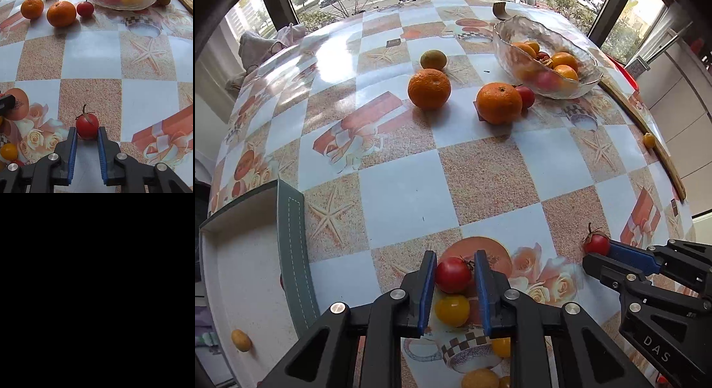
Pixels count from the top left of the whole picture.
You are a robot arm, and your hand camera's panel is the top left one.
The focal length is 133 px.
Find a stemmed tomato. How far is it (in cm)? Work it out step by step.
Position in the image: (87, 125)
Edge pixels: (75, 121), (98, 121)
Apparent size = 98 - 75 = 23 px
Real size ≈ 2.1 cm
Depth = focal length × real size / apparent size = 133 × 2.1 / 23 = 12.1 cm
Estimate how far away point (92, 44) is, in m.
0.148
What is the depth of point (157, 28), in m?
0.139
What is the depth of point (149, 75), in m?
0.131
